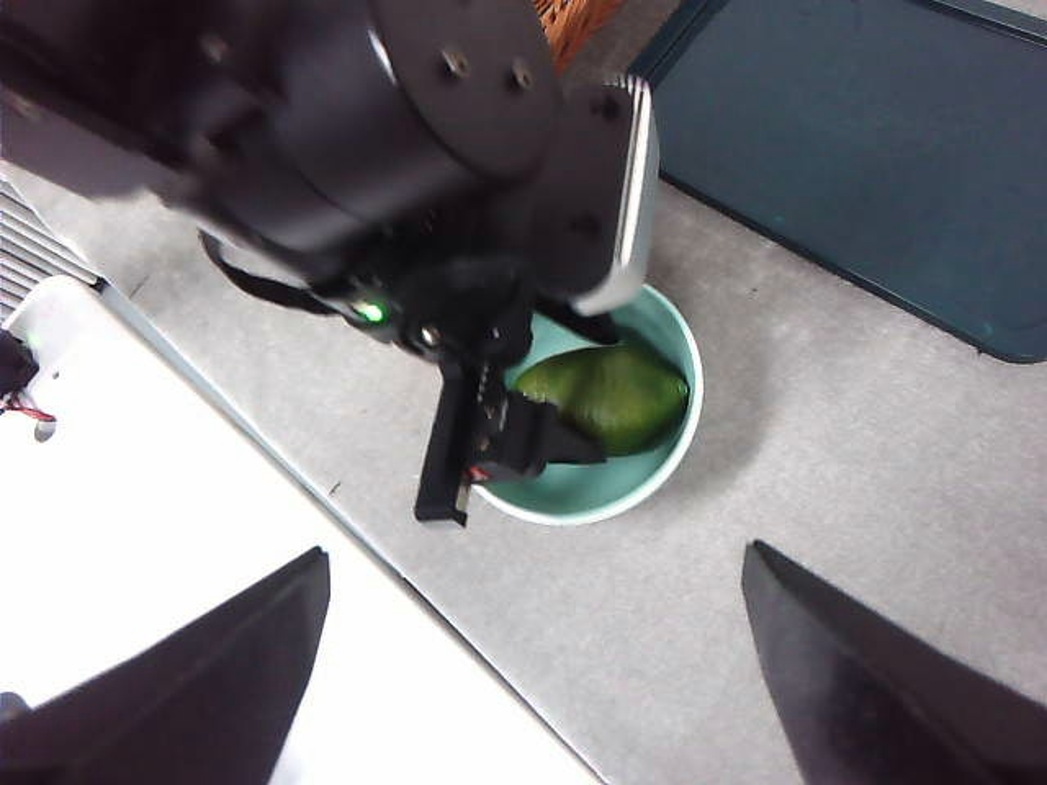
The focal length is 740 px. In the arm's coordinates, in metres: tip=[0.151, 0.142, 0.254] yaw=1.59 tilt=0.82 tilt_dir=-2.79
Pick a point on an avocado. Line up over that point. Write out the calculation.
Avocado: pixel (609, 398)
Going straight down, the gripper lands at: (709, 650)
Offset right in the picture ≈ -0.027 m
Offset up in the picture ≈ 0.102 m
Picture right, in the arm's axes = (cos(yaw), sin(yaw)) = (cos(1.59), sin(1.59)) = (-0.019, 1.000)
Picture up, in the arm's axes = (-sin(yaw), cos(yaw)) = (-1.000, -0.019)
Move = offset right × picture right + offset up × picture up = -0.027 × (-0.019, 1.000) + 0.102 × (-1.000, -0.019) = (-0.101, -0.029) m
Goal = tip + move = (0.151, 0.142) + (-0.101, -0.029) = (0.050, 0.113) m
Distance to move = √((-0.101)² + (-0.029)²) = 0.105 m
Already lined up (within 0.02 m)? 0.105 ≥ 0.02, so no
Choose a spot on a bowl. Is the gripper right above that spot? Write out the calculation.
Bowl: pixel (687, 429)
Going straight down, the gripper lands at: (709, 650)
Offset right in the picture ≈ 0.005 m, ignoring height (the point only appears left of the landing spot because of the viewpoint)
Offset up in the picture ≈ 0.084 m
Picture right, in the arm's axes = (cos(yaw), sin(yaw)) = (cos(1.59), sin(1.59)) = (-0.019, 1.000)
Picture up, in the arm's axes = (-sin(yaw), cos(yaw)) = (-1.000, -0.019)
Move = offset right × picture right + offset up × picture up = 0.005 × (-0.019, 1.000) + 0.084 × (-1.000, -0.019) = (-0.084, 0.003) m
Goal = tip + move = (0.151, 0.142) + (-0.084, 0.003) = (0.067, 0.145) m
Distance to move = √((-0.084)² + 0.003²) = 0.084 m
Lined up (within 0.02 m)? 0.084 ≥ 0.02, so no
